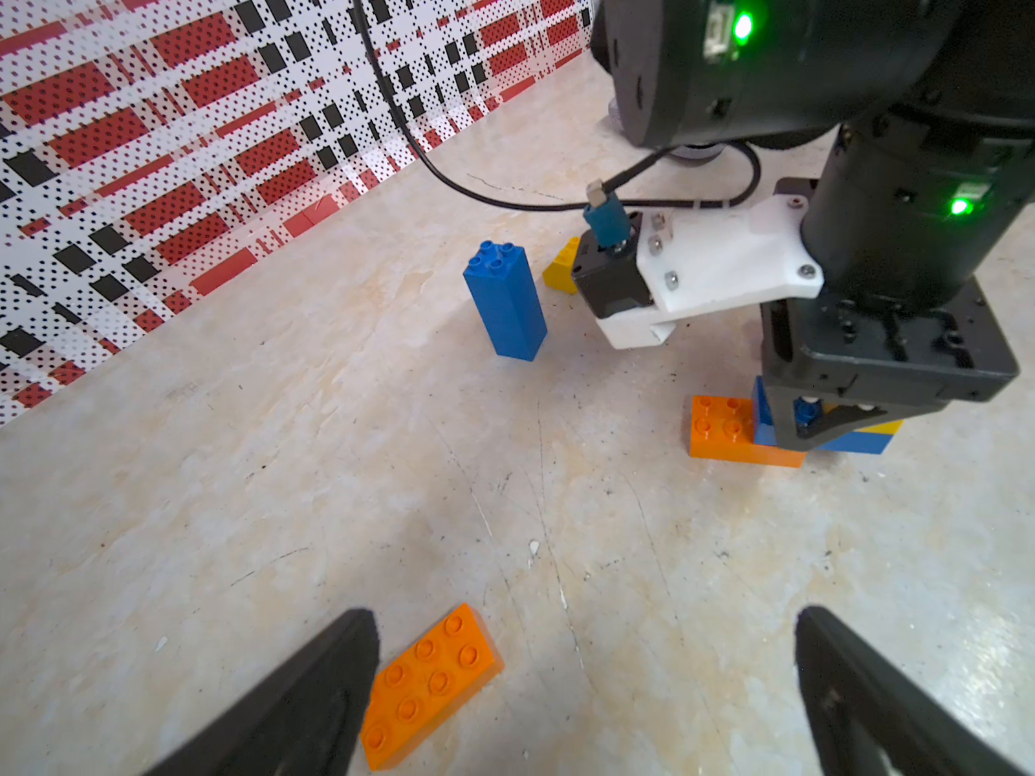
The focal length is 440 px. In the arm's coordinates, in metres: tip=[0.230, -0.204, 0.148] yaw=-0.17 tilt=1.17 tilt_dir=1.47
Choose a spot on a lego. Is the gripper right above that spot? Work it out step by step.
Lego: pixel (447, 667)
Going straight down, the gripper lands at: (628, 703)
Offset right in the image ≈ -0.082 m
Offset up in the image ≈ 0.012 m
Image right, in the arm's axes = (cos(yaw), sin(yaw)) = (cos(-0.17), sin(-0.17)) = (0.986, -0.169)
Image up, in the arm's axes = (-sin(yaw), cos(yaw)) = (0.169, 0.986)
Move = offset right · image right + offset up · image up = -0.082 · (0.986, -0.169) + 0.012 · (0.169, 0.986) = (-0.079, 0.026) m
New position = tip + move = (0.230, -0.204) + (-0.079, 0.026) = (0.151, -0.178) m
Length of the move = √((-0.079)² + 0.026²) = 0.083 m
Lined up (within 0.02 m)? 0.083 ≥ 0.02, so no
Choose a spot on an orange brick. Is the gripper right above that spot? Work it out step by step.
Orange brick: pixel (723, 427)
Going straight down, the gripper lands at: (628, 703)
Offset right in the image ≈ 0.066 m
Offset up in the image ≈ 0.122 m
Image right, in the arm's axes = (cos(yaw), sin(yaw)) = (cos(-0.17), sin(-0.17)) = (0.986, -0.169)
Image up, in the arm's axes = (-sin(yaw), cos(yaw)) = (0.169, 0.986)
Move = offset right · image right + offset up · image up = 0.066 · (0.986, -0.169) + 0.122 · (0.169, 0.986) = (0.086, 0.109) m
New position = tip + move = (0.230, -0.204) + (0.086, 0.109) = (0.316, -0.095) m
Length of the move = √(0.086² + 0.109²) = 0.139 m
Lined up (within 0.02 m)? 0.139 ≥ 0.02, so no
